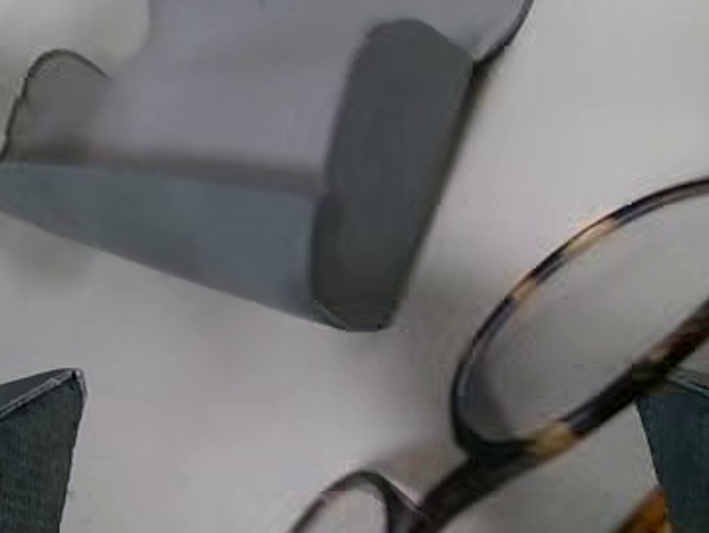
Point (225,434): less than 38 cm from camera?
yes
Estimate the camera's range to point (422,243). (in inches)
about 6.2 in
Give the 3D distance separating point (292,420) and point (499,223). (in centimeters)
about 5.7 cm
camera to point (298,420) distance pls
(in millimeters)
about 159 mm
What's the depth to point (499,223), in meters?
about 0.149 m
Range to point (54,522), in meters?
about 0.084 m
